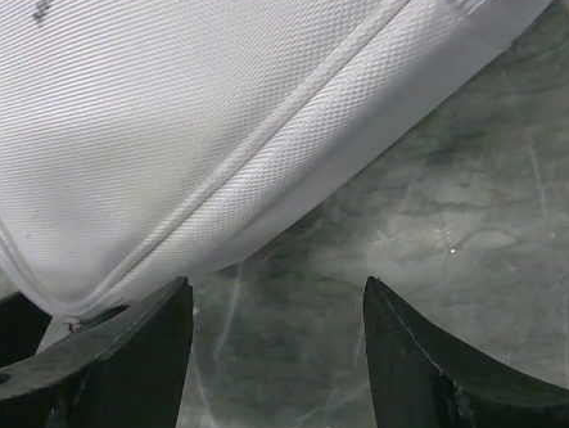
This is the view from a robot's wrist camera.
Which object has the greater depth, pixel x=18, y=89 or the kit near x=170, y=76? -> pixel x=18, y=89
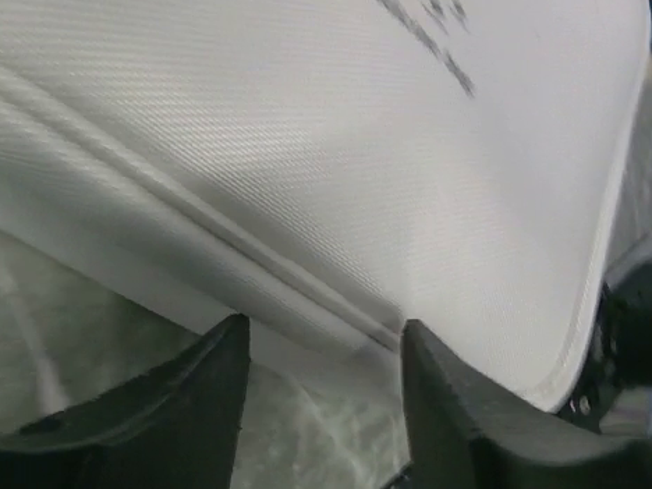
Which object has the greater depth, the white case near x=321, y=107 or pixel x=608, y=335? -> pixel x=608, y=335
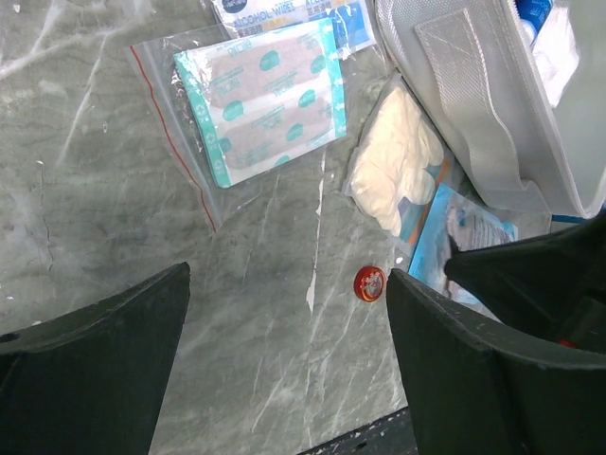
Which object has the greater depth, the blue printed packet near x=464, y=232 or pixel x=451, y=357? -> blue printed packet near x=464, y=232
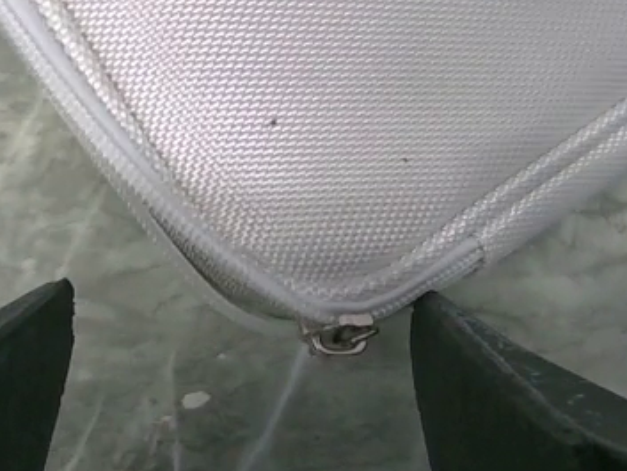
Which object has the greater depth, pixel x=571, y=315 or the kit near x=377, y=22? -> pixel x=571, y=315
